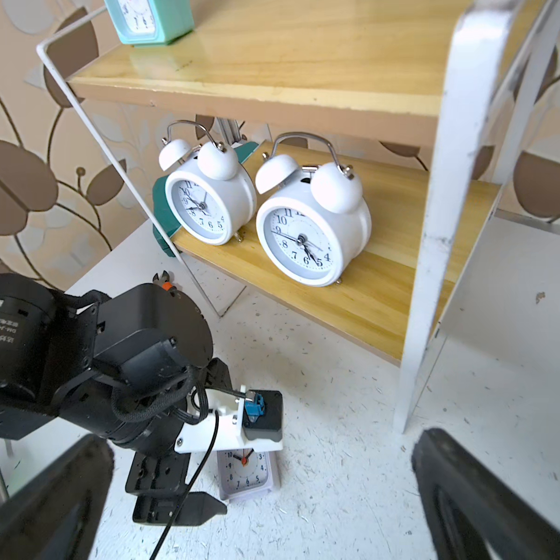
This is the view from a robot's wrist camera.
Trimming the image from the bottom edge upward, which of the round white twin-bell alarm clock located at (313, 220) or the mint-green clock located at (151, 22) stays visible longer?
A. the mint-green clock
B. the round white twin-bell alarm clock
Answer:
A
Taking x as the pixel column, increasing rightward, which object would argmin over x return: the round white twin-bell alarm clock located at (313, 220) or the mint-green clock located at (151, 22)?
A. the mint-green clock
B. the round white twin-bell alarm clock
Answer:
A
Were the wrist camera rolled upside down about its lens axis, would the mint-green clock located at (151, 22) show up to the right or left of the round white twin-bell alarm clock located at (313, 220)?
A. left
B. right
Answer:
B
